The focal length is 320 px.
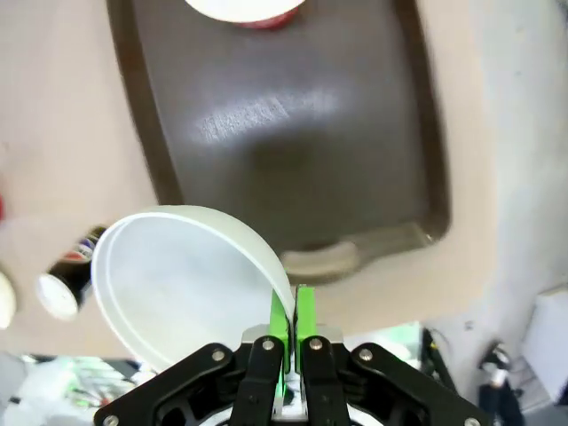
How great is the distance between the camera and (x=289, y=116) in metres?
0.294

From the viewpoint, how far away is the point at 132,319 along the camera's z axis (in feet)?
0.544

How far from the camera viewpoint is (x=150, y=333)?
17.0cm

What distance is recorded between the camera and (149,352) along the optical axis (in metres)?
0.168

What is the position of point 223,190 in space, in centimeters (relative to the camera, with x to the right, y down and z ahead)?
(-6.2, -2.9, 32.1)

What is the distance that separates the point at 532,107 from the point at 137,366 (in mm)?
1714

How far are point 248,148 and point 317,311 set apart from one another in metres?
0.210

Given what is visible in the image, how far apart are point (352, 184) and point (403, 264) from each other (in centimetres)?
11.8

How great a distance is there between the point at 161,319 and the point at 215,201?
0.172 metres

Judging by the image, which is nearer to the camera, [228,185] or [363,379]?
[363,379]

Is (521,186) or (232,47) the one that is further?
(521,186)

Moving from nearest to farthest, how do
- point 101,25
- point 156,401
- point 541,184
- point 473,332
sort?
point 156,401 < point 101,25 < point 541,184 < point 473,332

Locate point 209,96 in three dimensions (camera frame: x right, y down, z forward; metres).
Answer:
(-0.072, -0.118, 0.287)

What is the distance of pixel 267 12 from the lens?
164mm

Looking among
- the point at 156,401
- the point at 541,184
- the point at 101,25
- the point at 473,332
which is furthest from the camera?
the point at 473,332

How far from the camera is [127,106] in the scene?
0.958ft

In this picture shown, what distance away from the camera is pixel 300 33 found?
0.264 metres

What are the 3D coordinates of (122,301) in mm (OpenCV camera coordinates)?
(-92, 46, 161)

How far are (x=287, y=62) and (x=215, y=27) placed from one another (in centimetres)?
7.9

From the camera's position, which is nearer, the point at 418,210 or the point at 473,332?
the point at 418,210

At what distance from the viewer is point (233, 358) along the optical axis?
0.096 meters

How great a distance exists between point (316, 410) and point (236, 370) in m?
0.033

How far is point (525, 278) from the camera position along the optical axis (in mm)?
1380
